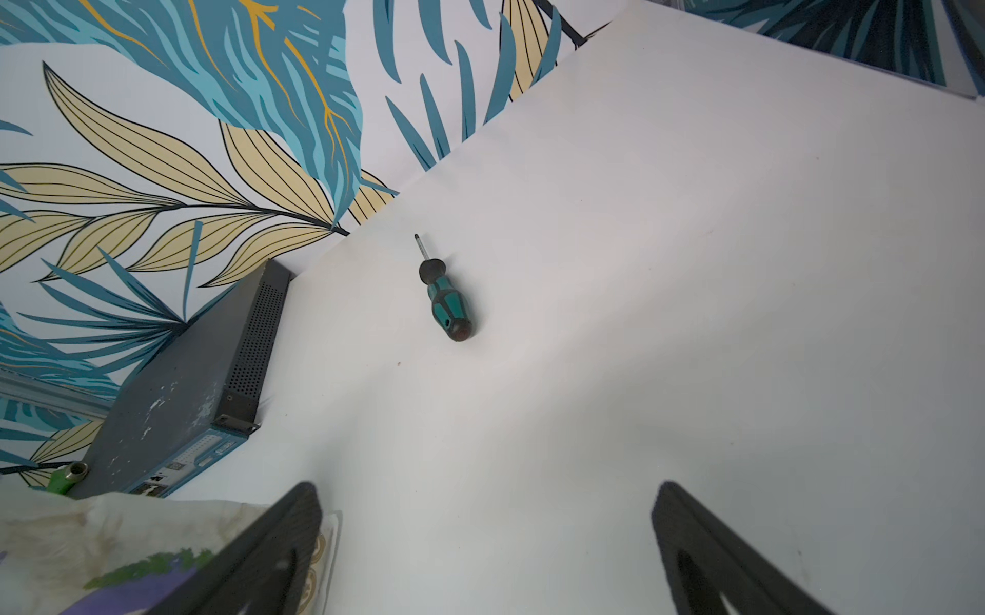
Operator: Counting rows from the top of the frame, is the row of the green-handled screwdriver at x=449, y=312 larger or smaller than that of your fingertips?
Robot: smaller
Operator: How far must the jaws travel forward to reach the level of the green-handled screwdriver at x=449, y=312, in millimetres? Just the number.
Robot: 179
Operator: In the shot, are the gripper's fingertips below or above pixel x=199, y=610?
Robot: above
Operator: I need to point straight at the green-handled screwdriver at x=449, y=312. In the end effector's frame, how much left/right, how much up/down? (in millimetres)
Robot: left: 29 and down: 41
